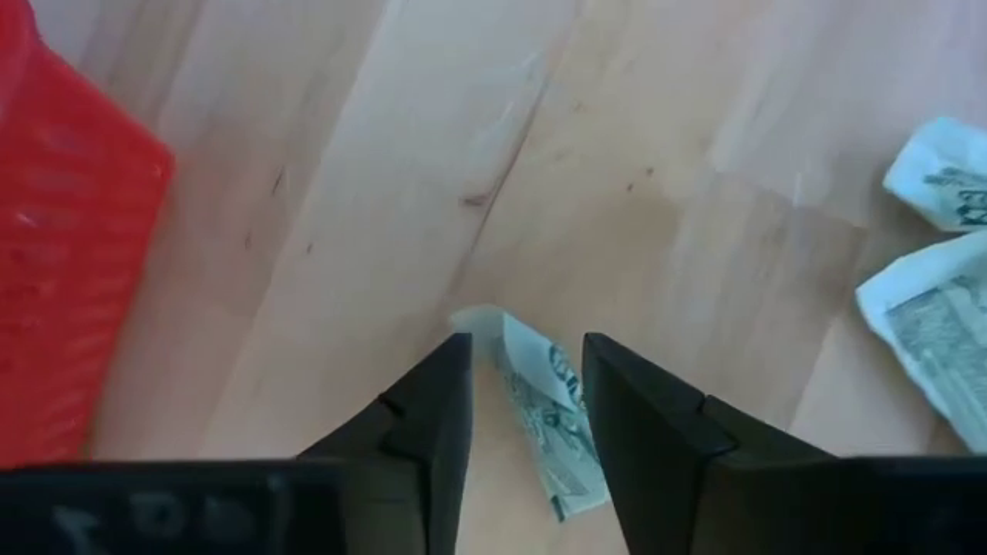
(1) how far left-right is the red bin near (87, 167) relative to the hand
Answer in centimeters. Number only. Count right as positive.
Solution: -8.9
